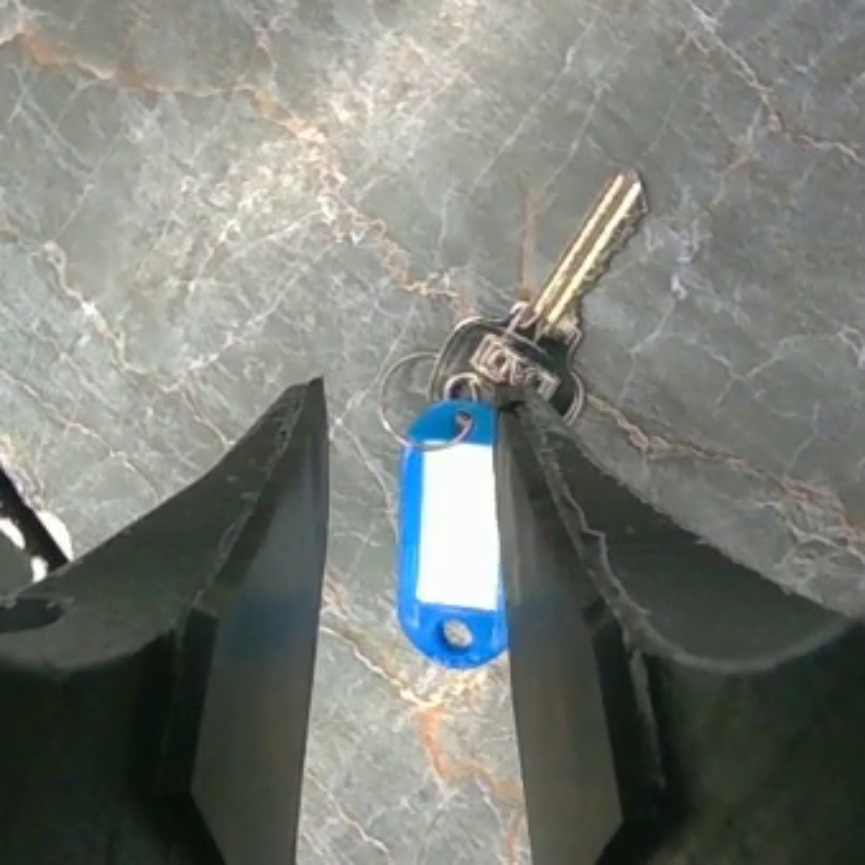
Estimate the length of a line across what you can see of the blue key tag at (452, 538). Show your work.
Real size: about 4.8 cm
Edges: (452, 401), (452, 667)
Apparent size = 667 - 401 = 266 px
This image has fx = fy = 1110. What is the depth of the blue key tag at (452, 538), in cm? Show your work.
Depth = focal length * real size / apparent size = 1110 * 4.8 / 266 = 20.0 cm
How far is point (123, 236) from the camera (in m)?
0.211
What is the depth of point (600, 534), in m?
0.092
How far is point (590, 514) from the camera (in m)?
0.097
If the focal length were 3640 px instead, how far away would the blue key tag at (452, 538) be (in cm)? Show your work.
Depth = focal length * real size / apparent size = 3640 * 4.8 / 266 = 65.7 cm
